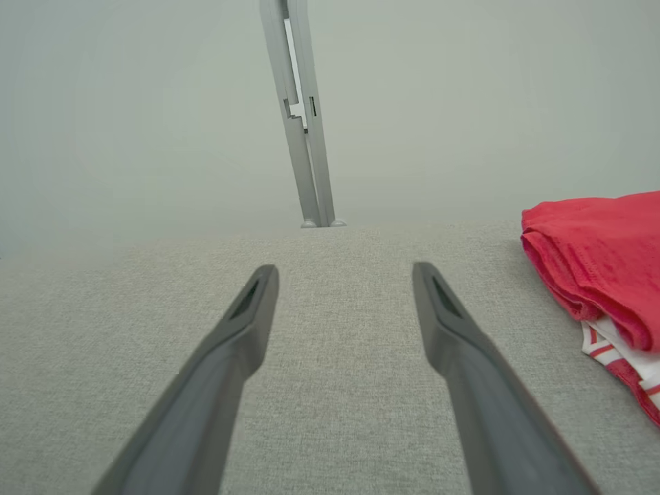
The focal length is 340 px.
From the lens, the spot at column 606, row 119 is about 59.1 centimetres away.
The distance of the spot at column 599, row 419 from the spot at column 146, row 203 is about 91.1 centimetres.
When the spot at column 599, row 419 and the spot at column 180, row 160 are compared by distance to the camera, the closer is the spot at column 599, row 419.
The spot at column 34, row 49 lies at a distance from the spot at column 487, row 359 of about 99.5 centimetres.
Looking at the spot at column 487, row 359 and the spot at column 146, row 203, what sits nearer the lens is the spot at column 487, row 359.
